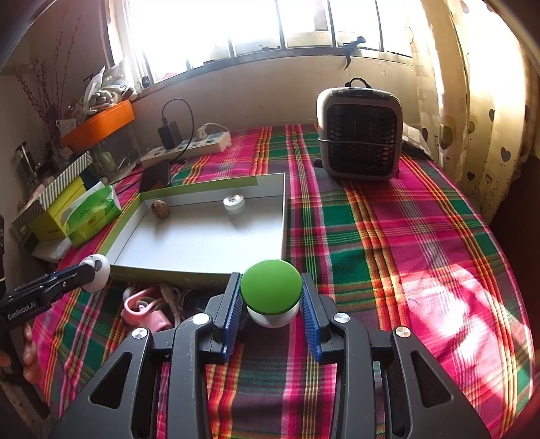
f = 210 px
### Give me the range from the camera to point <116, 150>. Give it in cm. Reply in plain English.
In this image, the depth of point <116, 150> is roughly 48.4 centimetres.

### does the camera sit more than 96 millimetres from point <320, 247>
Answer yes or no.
Yes.

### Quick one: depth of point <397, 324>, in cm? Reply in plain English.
The distance from the camera to point <397, 324> is 13.4 centimetres.

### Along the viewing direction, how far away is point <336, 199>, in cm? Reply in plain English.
In this image, the depth of point <336, 199> is roughly 25.8 centimetres.

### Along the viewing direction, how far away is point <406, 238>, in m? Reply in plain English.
The distance between the lens and point <406, 238> is 0.193 metres.

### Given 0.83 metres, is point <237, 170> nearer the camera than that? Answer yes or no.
Yes.

